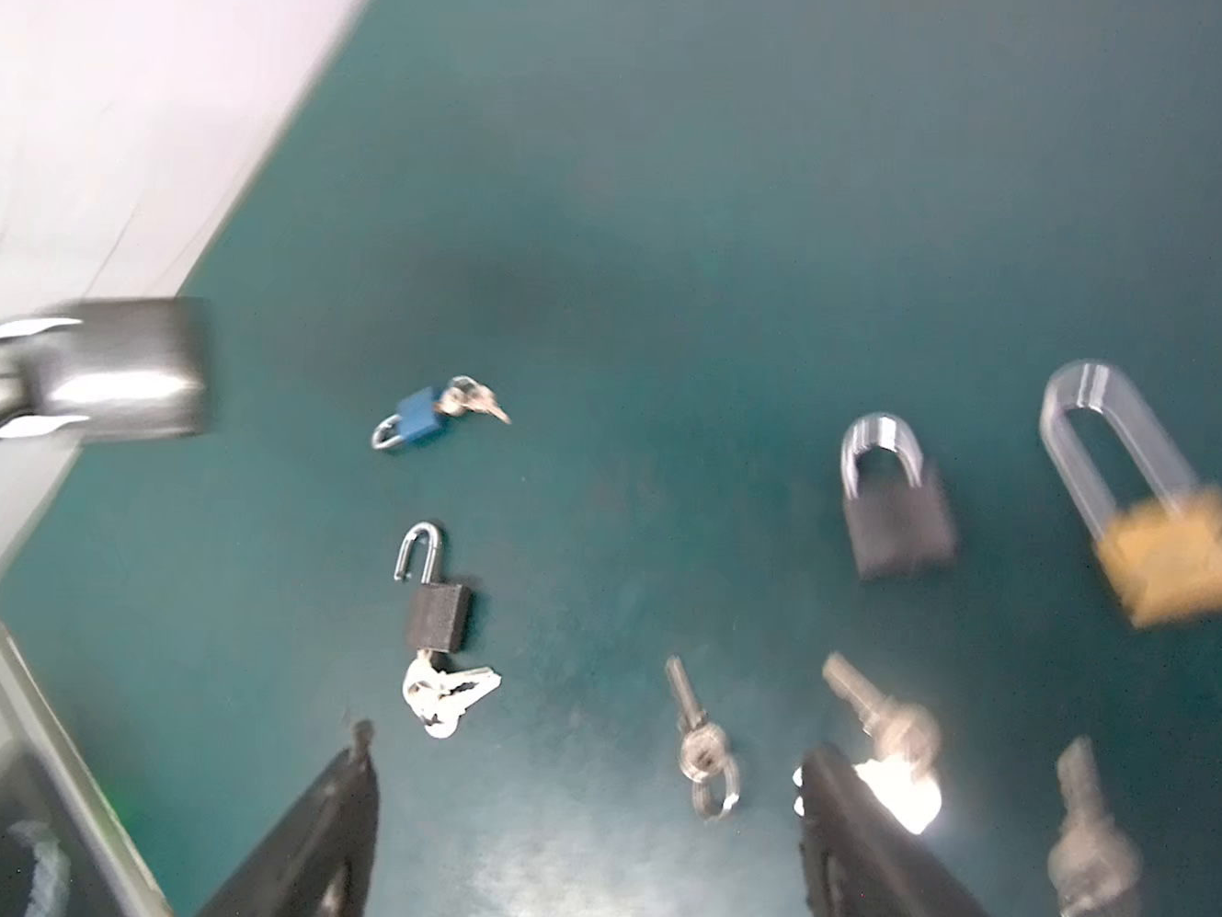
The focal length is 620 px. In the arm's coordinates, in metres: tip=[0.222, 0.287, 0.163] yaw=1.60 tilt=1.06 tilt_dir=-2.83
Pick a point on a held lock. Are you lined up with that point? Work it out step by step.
Held lock: pixel (108, 366)
Where the gripper would land if lowered vertically: (780, 798)
Offset right in the picture ≈ -0.103 m
Offset up in the picture ≈ 0.081 m
Picture right, in the arm's axes = (cos(yaw), sin(yaw)) = (cos(1.60), sin(1.60)) = (-0.029, 1.000)
Picture up, in the arm's axes = (-sin(yaw), cos(yaw)) = (-1.000, -0.029)
Move = offset right · picture right + offset up · picture up = -0.103 · (-0.029, 1.000) + 0.081 · (-1.000, -0.029) = (-0.078, -0.105) m
Target = tip + move = (0.222, 0.287) + (-0.078, -0.105) = (0.144, 0.182) m
Distance to move = √((-0.078)² + (-0.105)²) = 0.131 m
Lined up (within 0.02 m)? 0.131 ≥ 0.02, so no
